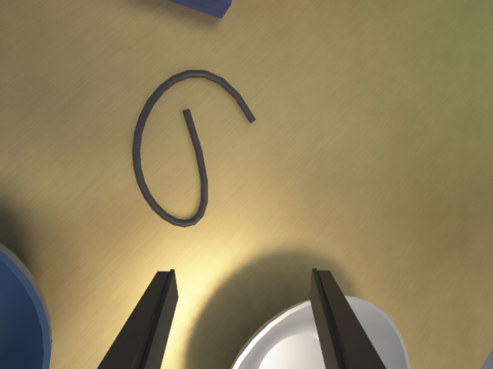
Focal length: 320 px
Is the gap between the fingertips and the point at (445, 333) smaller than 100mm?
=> no
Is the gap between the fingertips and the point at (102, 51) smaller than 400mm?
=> yes
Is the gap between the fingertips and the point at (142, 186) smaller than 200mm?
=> yes
